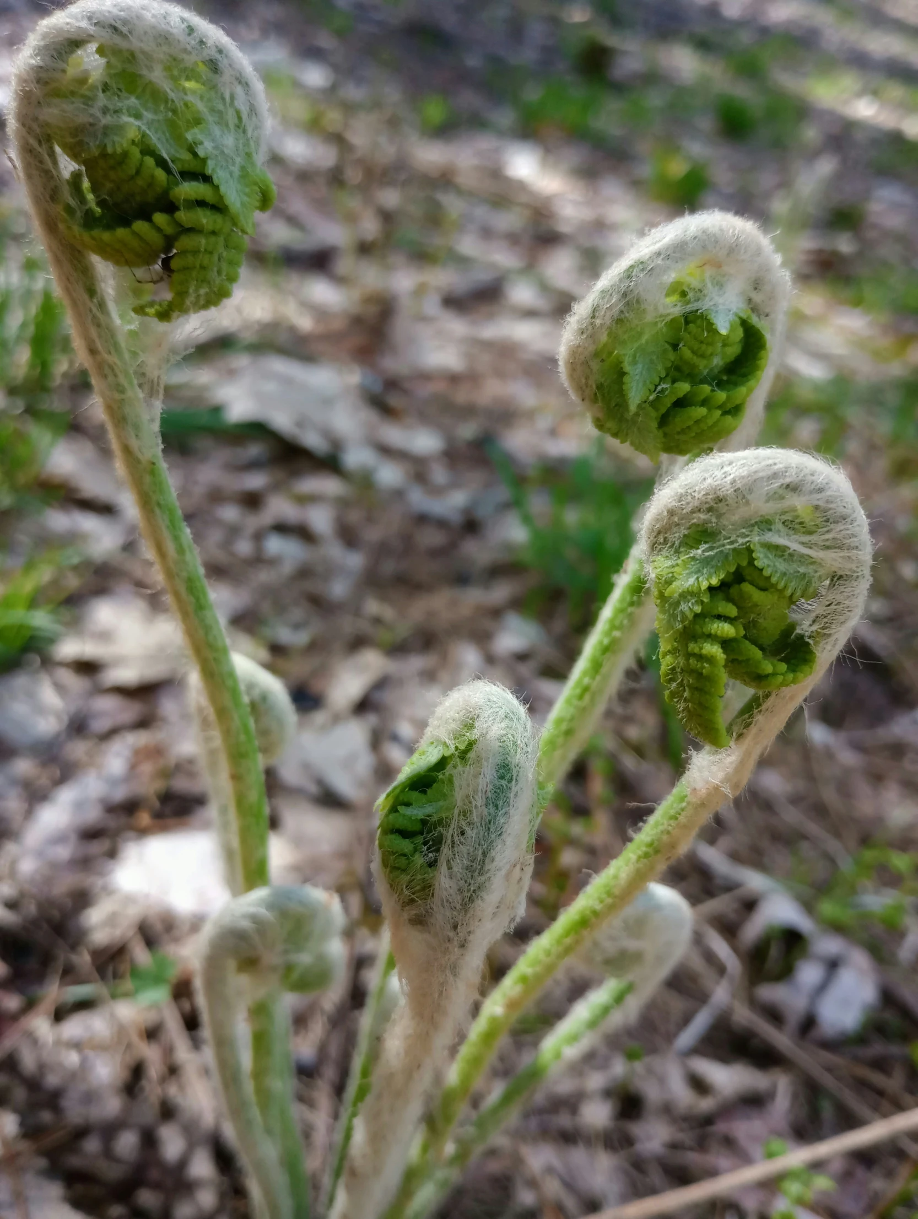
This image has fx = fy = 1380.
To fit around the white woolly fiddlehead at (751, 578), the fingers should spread 1.2 inches.
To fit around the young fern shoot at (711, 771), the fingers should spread 1.1 inches.
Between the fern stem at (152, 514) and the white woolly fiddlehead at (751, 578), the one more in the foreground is the white woolly fiddlehead.
